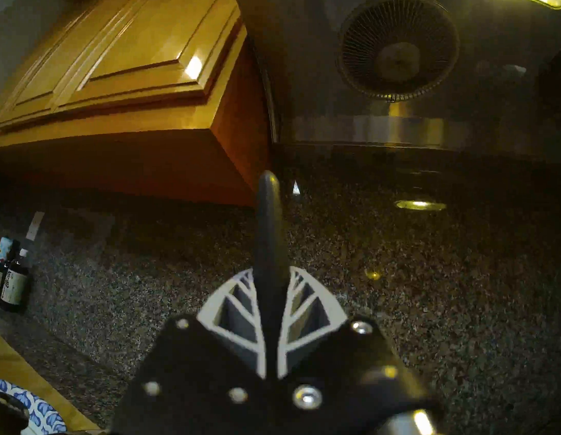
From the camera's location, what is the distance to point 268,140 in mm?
583

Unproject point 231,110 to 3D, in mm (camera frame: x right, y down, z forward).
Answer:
(-79, -175, 394)

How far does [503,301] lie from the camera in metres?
0.41

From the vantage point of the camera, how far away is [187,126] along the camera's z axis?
351 mm

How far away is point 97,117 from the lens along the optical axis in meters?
0.42

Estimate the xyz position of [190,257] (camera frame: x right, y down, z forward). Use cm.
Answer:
(-21.1, 9.5, 58.2)

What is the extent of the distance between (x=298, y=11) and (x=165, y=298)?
628 mm

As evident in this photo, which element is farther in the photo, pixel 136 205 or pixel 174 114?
pixel 136 205

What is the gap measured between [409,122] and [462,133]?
113 mm

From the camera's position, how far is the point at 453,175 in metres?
0.51

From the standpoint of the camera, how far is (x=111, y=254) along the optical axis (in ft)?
2.09

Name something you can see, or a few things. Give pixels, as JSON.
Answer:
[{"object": "black spoon handle", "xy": [268, 224]}]

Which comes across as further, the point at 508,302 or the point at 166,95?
the point at 508,302

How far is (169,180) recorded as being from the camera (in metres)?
0.54

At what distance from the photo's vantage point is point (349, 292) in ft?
1.58

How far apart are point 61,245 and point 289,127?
0.79 m

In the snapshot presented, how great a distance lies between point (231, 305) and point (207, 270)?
498mm

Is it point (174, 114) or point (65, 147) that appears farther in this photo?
point (65, 147)
